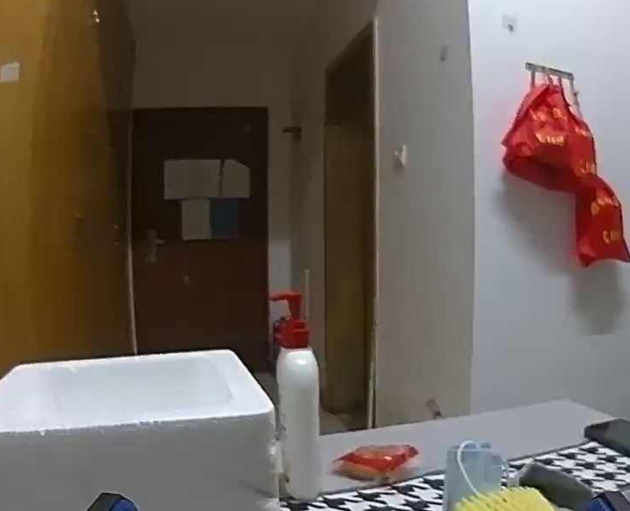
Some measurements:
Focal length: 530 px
Along the viewing direction, how far away is the small red-orange packet @ column 376, row 461? Answer in a sentence.
From the lens, the small red-orange packet @ column 376, row 461 is about 0.52 m away.
Which is nearer to the camera, would you say: point column 111, row 487 or point column 217, row 143? Answer in a sentence.
Looking at point column 111, row 487 and point column 217, row 143, what sits nearer the lens is point column 111, row 487.
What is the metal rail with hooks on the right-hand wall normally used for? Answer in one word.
Hanging
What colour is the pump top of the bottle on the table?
The pump top is red.
Quick check: how far is point column 349, row 376 from the small red-orange packet @ column 376, row 461? Answer in a sentence.
The segment joining point column 349, row 376 and the small red-orange packet @ column 376, row 461 has a length of 2.59 m.
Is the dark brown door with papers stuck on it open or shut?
Shut
